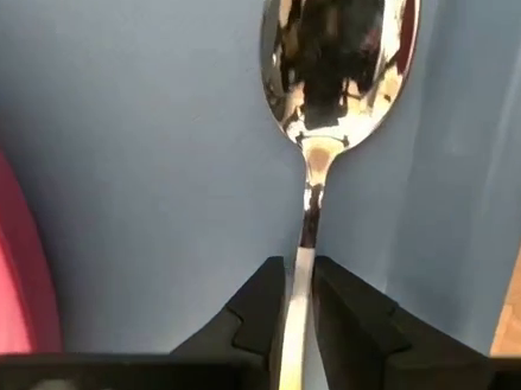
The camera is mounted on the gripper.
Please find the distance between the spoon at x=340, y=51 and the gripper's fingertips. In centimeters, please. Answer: About 5.9 cm
